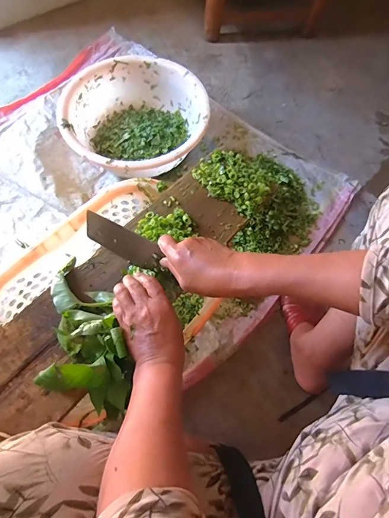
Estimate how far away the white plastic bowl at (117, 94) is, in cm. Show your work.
Edges: (55, 116), (210, 116)
Actual span ≈ 40.3 cm
Span in pixels = 210 - 55 = 155 px
Focal length ≈ 330 px
Depth = focal length × actual span / span in pixels = 330 × 40.3 / 155 = 85.8 cm
